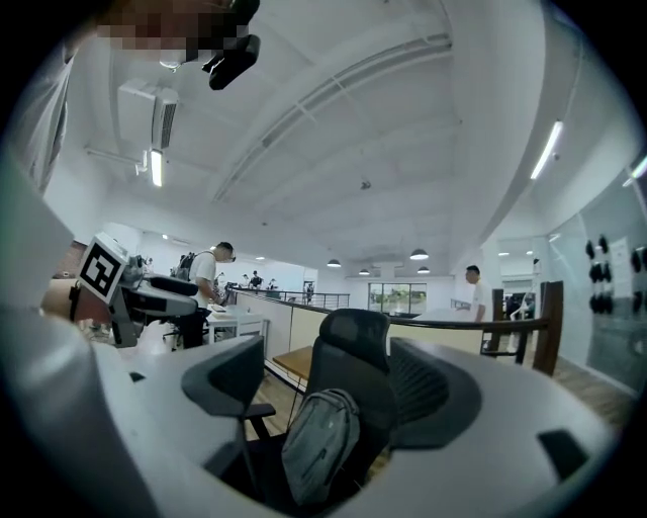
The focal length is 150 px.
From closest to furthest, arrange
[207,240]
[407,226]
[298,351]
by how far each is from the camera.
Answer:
1. [298,351]
2. [207,240]
3. [407,226]

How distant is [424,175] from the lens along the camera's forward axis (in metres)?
2.597

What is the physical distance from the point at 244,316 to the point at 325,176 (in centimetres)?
304.7

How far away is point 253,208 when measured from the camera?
15.022ft

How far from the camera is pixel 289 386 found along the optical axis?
1485 mm

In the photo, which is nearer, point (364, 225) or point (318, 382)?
point (318, 382)

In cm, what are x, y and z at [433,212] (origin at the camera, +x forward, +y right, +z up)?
(377.9, 312.5, 136.1)

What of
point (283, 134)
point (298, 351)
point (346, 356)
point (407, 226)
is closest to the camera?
point (346, 356)

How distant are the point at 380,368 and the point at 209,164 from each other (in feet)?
13.243

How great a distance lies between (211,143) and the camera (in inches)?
75.70

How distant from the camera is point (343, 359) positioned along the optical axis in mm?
543

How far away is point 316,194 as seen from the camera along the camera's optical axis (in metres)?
3.758

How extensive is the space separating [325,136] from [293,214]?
3.044 m

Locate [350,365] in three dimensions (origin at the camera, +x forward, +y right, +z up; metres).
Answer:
(0.505, 0.094, -0.401)

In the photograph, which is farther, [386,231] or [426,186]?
[386,231]

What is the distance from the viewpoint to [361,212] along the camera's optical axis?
4.379 m

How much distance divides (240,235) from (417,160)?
4.991m

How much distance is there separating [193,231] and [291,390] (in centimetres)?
455.4

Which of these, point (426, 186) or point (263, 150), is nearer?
point (263, 150)

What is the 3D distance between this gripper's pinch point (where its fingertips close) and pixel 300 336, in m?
1.721

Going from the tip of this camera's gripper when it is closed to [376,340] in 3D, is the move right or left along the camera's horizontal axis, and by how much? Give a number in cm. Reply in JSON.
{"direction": "right", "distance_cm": 16.9}

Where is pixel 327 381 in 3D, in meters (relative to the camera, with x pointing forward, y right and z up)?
(0.537, 0.007, -0.511)

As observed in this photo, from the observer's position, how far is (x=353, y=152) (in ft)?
7.803

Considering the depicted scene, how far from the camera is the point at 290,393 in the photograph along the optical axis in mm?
1378

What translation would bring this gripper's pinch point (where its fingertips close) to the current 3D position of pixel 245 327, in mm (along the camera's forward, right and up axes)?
(1572, -992, -787)

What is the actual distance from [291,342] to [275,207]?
4.024 metres

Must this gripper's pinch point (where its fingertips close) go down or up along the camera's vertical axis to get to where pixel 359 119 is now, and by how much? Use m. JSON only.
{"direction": "up", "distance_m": 2.107}
